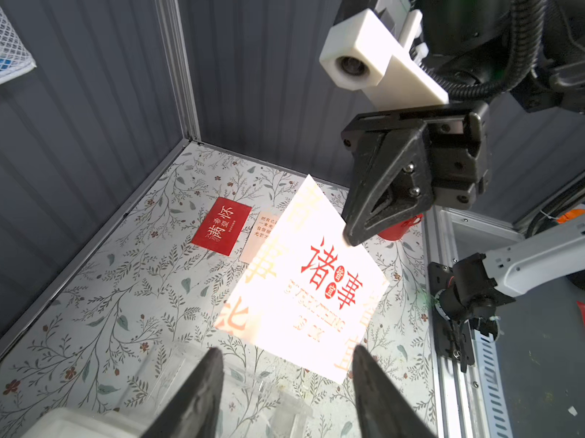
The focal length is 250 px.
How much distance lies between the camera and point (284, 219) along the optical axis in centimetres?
13.9

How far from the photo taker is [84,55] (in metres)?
0.412

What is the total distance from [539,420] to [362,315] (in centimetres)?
52.9

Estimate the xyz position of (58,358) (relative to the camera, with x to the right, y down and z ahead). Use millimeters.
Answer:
(-386, 215, 392)

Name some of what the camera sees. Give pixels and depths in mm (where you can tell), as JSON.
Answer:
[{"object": "red postcard", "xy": [221, 225], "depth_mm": 584}, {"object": "peach postcard", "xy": [261, 235]}]

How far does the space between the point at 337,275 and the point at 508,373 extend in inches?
22.09

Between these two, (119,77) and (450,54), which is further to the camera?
(119,77)

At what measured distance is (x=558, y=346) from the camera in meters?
0.545

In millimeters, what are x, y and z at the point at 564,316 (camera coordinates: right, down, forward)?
(630, 212, 592)

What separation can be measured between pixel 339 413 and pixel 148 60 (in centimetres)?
77.3

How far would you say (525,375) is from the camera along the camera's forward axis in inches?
19.70

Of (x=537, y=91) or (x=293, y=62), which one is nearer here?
(x=537, y=91)

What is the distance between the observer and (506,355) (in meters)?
0.517

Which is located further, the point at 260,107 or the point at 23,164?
the point at 260,107

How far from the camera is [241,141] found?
29.46 inches

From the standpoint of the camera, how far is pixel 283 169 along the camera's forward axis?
28.95 inches

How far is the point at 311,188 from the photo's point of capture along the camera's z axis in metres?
0.145

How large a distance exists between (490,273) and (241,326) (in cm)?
45.5
